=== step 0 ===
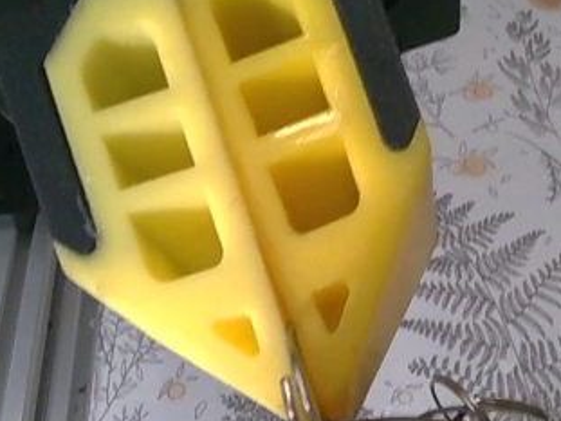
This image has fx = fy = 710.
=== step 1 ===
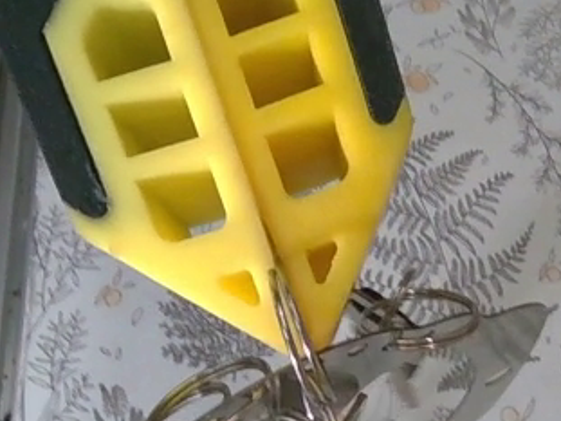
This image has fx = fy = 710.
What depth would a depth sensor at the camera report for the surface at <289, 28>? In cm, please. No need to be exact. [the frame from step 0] 10 cm
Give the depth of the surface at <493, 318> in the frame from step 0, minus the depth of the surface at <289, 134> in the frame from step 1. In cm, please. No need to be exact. 22 cm
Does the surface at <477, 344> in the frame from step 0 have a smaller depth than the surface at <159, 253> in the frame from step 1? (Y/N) N
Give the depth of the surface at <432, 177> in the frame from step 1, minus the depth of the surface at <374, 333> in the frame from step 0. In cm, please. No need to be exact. 26 cm
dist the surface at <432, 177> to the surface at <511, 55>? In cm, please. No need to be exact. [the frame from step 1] 10 cm
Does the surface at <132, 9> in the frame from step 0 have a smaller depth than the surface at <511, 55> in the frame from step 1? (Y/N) Y
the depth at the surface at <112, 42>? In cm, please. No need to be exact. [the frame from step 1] 10 cm
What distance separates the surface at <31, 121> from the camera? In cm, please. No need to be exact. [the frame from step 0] 10 cm
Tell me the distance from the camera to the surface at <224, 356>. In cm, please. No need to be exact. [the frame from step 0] 9 cm
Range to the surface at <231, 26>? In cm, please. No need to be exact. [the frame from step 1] 11 cm
